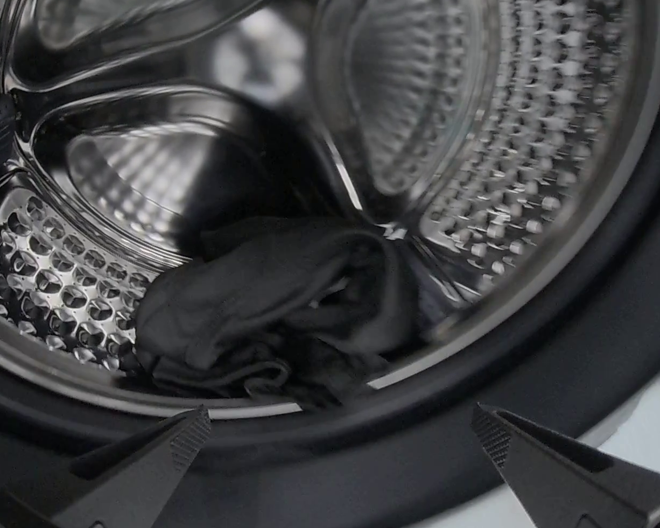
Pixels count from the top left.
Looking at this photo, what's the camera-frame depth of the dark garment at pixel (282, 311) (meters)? about 0.151m
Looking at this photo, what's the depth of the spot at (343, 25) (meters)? about 0.189m
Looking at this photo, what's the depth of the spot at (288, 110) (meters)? about 0.231m
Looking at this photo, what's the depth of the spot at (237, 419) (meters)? about 0.121m
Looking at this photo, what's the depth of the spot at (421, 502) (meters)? about 0.092m
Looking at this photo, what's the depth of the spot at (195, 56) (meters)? about 0.181m
